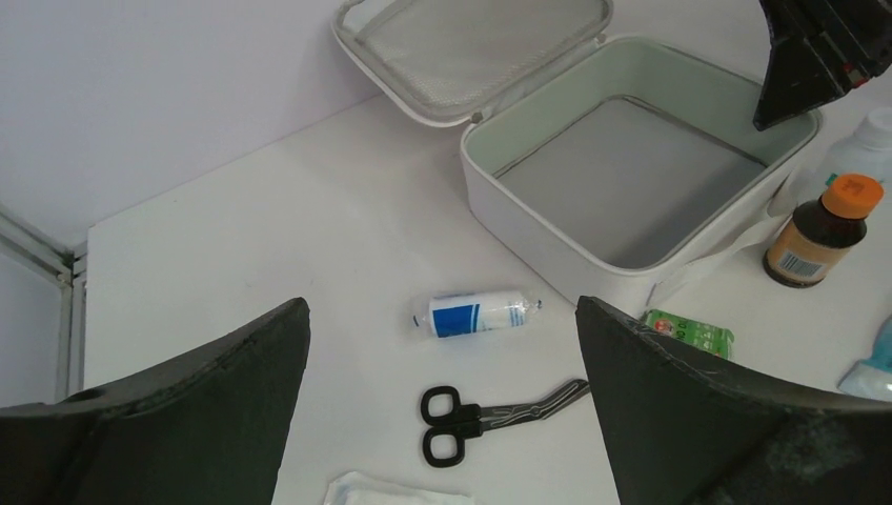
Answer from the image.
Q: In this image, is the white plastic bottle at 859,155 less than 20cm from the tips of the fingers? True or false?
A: False
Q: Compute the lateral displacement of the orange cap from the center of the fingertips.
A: Right by 27.6cm
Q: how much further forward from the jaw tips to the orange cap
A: 14.2cm
